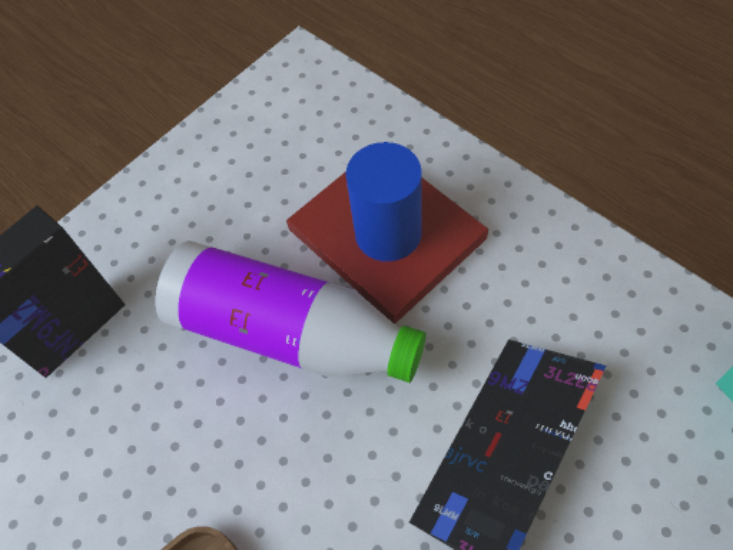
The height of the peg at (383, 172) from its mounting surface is 65mm.
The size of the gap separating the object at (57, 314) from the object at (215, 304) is 40mm.
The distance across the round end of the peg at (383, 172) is 43mm.
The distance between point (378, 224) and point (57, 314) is 193mm.
